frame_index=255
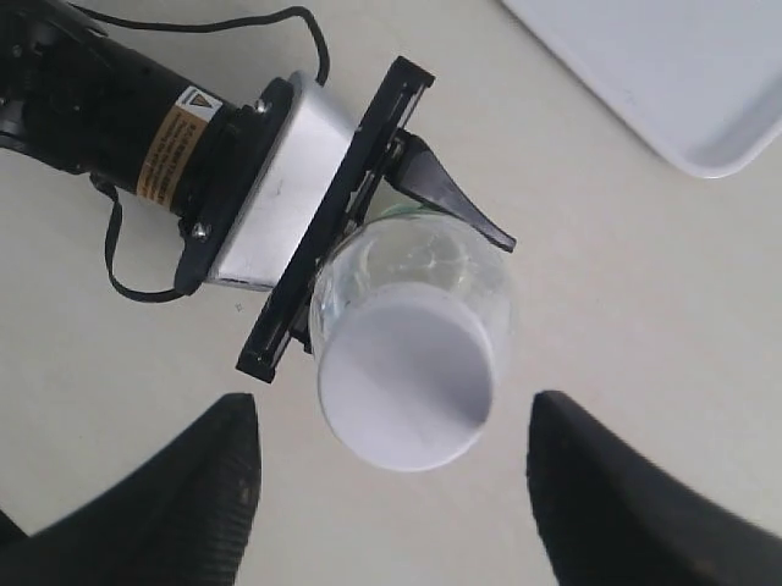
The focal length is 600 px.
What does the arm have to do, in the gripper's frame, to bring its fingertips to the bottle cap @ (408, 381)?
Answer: right 0.3cm, up 0.1cm, forward 1.9cm
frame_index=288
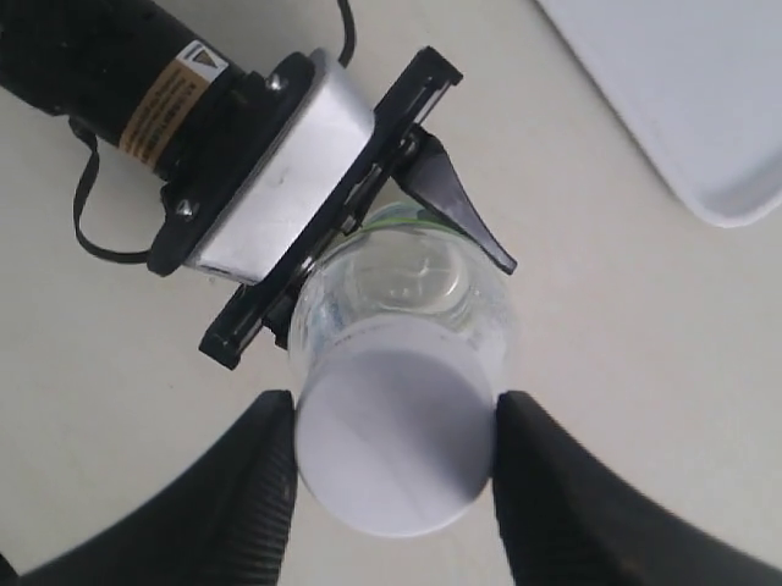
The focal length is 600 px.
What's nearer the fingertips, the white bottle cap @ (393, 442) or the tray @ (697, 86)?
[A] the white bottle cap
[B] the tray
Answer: A
